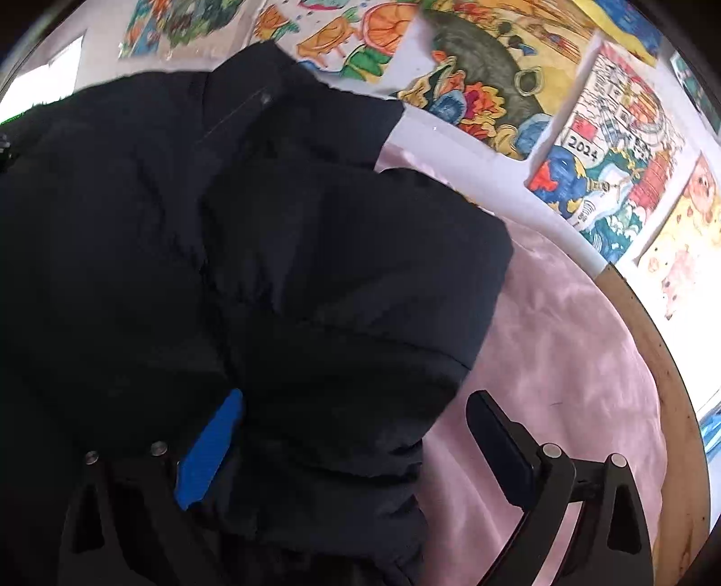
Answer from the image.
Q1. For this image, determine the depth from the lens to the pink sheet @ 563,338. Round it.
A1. 17 centimeters

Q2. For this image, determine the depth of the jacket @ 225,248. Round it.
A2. 11 centimeters

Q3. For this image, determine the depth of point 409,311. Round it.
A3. 11 centimeters

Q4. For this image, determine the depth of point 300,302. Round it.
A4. 11 centimeters

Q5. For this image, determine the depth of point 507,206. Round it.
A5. 37 centimeters

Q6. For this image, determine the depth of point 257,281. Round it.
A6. 11 centimeters

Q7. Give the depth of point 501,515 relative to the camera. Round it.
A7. 10 centimeters

